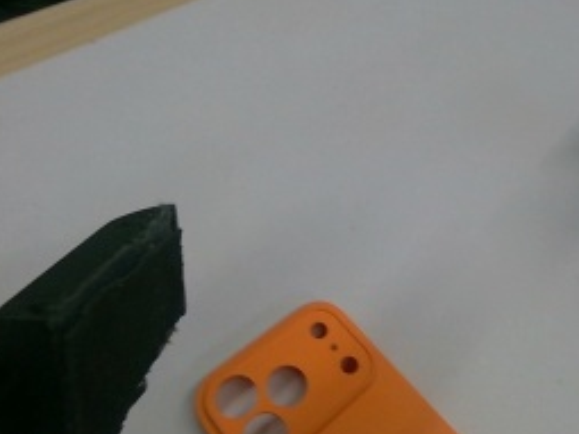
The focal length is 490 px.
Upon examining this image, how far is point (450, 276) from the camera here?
0.830 feet

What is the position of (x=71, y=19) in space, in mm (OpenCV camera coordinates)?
(-178, -164, 427)

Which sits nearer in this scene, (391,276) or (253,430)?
(253,430)

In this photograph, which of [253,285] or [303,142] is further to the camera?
[303,142]

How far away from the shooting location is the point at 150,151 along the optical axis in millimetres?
305

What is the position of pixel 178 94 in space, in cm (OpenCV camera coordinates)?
(-7.2, -8.2, 33.6)

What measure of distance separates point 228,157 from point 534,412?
0.694 feet

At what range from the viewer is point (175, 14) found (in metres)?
0.395

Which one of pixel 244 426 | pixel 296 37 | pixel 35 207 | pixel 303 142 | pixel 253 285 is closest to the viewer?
pixel 244 426

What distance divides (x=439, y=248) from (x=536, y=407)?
9.1cm

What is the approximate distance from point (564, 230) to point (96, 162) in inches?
10.81

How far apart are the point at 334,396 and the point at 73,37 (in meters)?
0.355

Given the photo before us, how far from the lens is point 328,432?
196 millimetres

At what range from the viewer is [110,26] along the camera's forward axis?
0.421m

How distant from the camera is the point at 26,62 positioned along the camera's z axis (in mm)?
390

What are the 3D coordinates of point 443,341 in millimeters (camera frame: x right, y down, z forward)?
(74, 60, 231)

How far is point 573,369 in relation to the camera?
8.74 inches

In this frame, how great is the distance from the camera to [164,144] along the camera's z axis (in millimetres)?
308

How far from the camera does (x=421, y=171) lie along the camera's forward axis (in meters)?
0.297

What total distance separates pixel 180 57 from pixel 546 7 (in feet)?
1.073

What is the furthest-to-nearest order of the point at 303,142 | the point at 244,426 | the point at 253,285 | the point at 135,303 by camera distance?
the point at 303,142, the point at 253,285, the point at 244,426, the point at 135,303

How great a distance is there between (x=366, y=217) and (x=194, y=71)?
0.551ft
